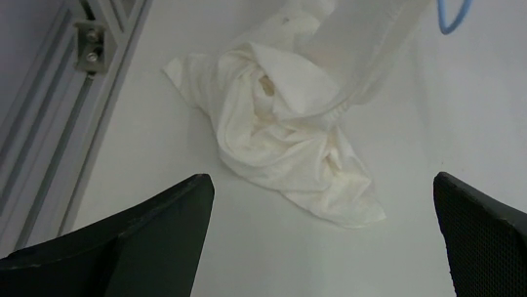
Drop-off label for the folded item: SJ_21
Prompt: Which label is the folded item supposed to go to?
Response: It should go to SJ_21.

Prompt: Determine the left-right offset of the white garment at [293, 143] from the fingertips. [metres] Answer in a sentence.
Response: I'd say 0.028 m to the left.

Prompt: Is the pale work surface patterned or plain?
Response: It looks plain, with no obvious pattern.

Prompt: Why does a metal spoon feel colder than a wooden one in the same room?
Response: Metal conducts heat away from your hand faster than wood does.

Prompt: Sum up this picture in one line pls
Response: A gripper's view of a rumpled white cloth on a light-coloured surface beside a metal rail.

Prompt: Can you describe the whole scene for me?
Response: A crumpled piece of white fabric lies on a pale flat surface, with part of it rising toward the top of the frame. Two black gripper fingers show at the lower corners, and a grooved metal rail runs down the left side. A bit of blue cord or tubing curves in at the top right.

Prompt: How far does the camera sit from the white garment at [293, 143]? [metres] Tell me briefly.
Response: 0.408 m.

